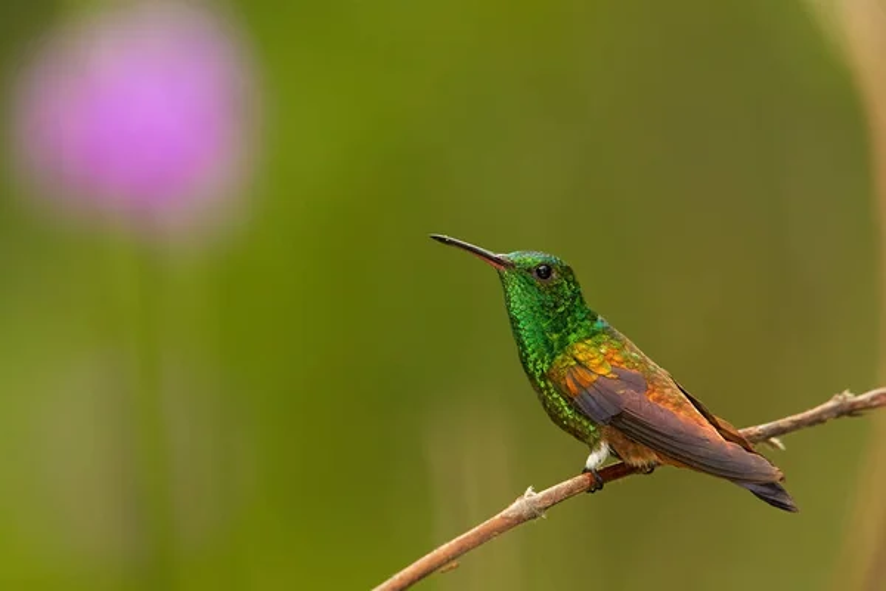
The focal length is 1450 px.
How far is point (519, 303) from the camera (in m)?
0.300
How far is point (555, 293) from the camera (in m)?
0.300
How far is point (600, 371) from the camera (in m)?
0.299
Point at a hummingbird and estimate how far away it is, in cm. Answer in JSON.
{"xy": [615, 384], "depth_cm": 29.6}
